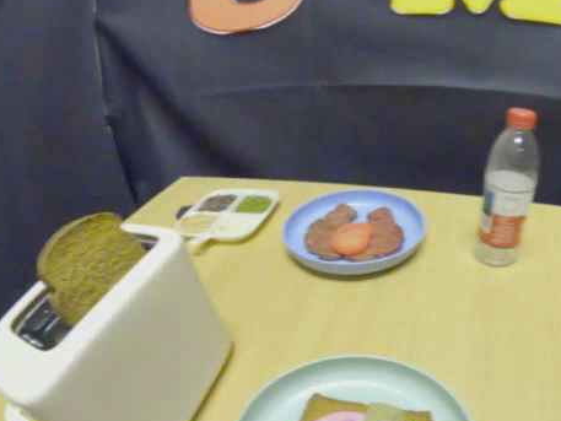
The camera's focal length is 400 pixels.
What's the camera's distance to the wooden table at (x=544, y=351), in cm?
31.4
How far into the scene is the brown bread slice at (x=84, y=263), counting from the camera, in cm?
28.5
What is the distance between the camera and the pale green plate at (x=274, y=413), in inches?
12.2
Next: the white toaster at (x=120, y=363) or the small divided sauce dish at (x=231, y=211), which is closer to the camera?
white toaster
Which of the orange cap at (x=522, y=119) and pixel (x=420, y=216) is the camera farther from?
pixel (x=420, y=216)
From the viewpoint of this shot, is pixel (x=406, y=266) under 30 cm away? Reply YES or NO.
NO
